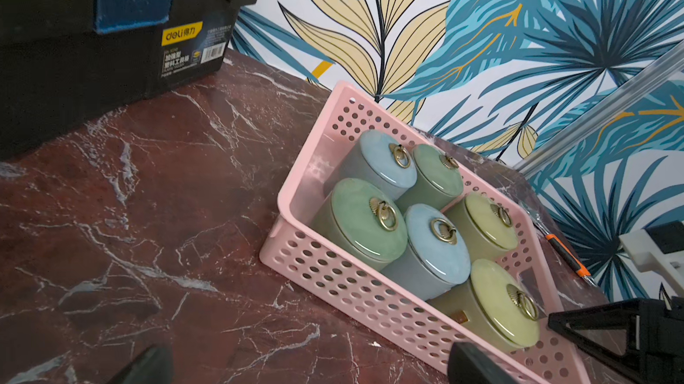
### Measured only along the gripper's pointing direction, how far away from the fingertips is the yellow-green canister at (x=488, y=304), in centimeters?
13.2 centimeters.

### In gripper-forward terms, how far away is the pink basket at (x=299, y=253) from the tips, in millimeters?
About 136 millimeters.

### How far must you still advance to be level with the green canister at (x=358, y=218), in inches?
6.1 inches ahead.

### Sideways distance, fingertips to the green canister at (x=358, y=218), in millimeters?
Maybe 43 millimeters right.

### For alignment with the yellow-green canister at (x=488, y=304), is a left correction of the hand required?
no

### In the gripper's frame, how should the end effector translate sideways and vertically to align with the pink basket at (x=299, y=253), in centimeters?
Go 0.8 centimeters left and 6.9 centimeters down.

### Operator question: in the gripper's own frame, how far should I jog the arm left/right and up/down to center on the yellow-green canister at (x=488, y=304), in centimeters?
Go 16.4 centimeters right and 12.0 centimeters down.

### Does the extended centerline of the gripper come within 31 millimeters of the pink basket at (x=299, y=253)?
no

